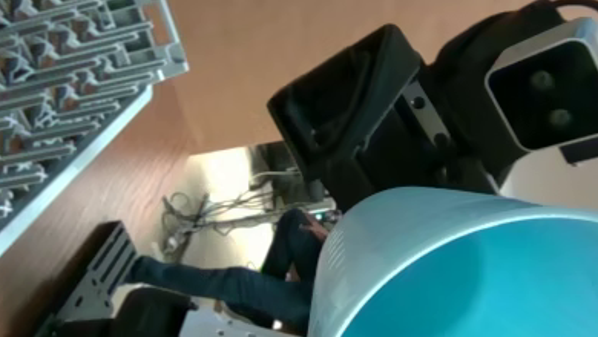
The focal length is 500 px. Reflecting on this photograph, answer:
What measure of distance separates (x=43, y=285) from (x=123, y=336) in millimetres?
153

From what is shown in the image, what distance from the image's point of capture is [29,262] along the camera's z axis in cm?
52.7

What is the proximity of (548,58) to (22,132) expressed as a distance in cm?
50.8

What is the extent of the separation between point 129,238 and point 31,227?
6.54 inches

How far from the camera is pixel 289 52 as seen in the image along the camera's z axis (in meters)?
0.90

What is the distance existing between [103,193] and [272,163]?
2.73 m

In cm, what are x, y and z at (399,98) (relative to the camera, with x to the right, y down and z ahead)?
(4.6, -3.2, 22.9)

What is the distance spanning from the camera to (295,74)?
0.92 metres

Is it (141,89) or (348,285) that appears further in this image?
(141,89)

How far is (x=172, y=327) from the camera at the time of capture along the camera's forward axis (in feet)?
1.53

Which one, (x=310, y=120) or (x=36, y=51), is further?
(x=36, y=51)

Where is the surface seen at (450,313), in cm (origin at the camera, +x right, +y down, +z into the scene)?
(4.7, 4.5, 15.2)

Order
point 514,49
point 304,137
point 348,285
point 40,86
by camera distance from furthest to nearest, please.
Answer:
point 40,86, point 514,49, point 304,137, point 348,285

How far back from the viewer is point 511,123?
0.701ft

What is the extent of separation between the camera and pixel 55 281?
560 millimetres

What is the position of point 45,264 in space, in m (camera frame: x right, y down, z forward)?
(-0.283, 0.107, 0.549)

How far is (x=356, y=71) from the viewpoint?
191mm

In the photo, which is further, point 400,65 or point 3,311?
point 3,311

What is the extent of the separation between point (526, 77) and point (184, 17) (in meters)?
0.77

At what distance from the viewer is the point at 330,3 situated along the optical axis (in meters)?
0.85

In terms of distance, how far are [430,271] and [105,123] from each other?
57.2 centimetres

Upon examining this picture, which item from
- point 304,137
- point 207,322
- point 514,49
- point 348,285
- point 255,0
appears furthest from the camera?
point 255,0

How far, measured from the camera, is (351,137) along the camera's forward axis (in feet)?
0.53
